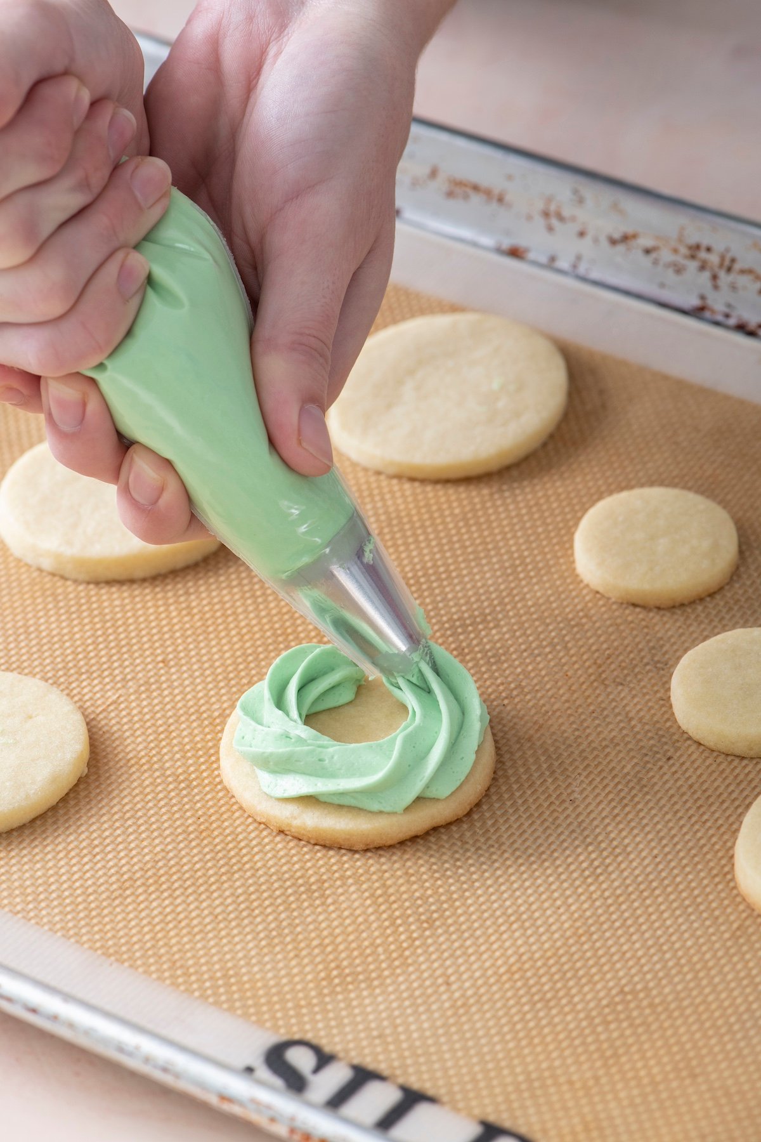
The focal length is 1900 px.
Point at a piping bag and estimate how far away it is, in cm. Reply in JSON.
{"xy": [238, 456], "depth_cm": 44.9}
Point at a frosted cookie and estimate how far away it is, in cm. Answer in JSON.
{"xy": [357, 750], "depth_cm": 49.5}
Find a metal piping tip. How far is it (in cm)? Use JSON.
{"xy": [362, 603], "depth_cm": 48.5}
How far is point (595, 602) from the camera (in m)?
0.559
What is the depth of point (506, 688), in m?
0.535
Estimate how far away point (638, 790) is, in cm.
50.2
